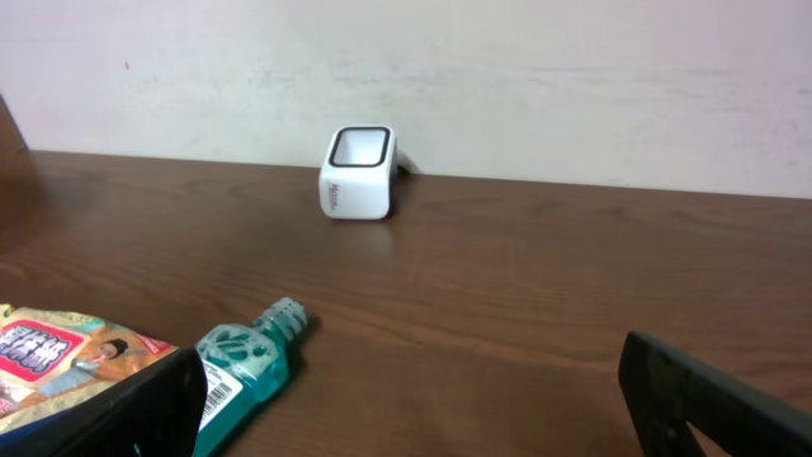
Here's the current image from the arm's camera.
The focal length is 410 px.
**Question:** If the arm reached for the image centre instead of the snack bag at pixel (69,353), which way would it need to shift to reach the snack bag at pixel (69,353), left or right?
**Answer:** left

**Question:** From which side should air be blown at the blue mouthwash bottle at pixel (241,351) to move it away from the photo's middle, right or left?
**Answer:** right

